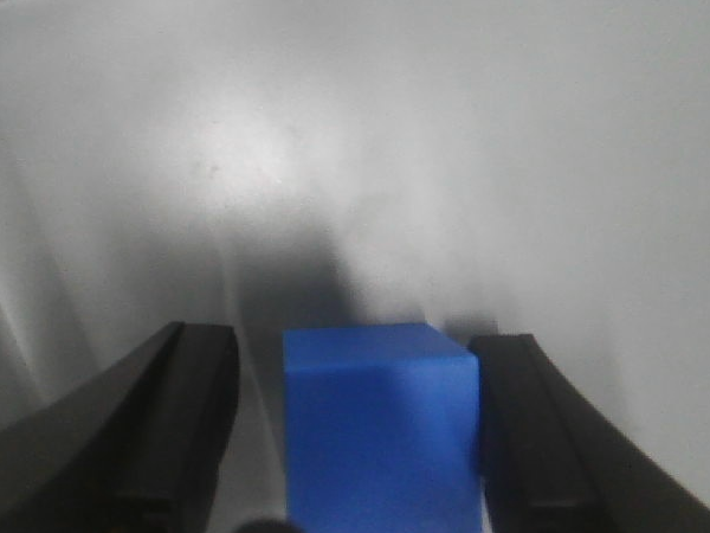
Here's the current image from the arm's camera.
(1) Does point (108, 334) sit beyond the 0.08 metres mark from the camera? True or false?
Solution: true
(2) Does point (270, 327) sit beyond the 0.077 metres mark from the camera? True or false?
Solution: true
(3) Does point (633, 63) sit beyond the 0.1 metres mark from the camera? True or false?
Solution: true
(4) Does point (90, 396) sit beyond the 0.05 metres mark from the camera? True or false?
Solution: true
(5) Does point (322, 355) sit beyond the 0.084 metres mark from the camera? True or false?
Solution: true
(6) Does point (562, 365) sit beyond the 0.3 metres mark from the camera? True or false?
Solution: false
